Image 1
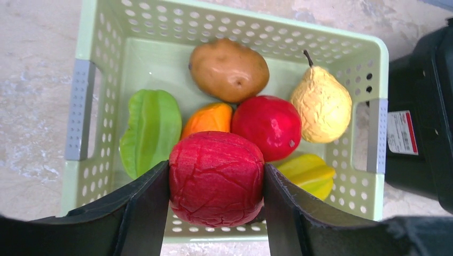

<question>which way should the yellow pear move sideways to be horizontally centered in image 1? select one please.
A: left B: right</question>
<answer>A</answer>
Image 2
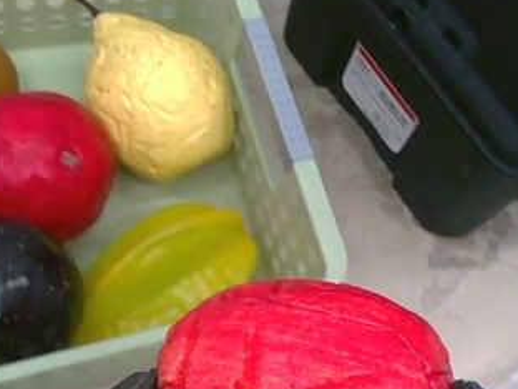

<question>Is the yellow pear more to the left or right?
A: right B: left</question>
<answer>B</answer>
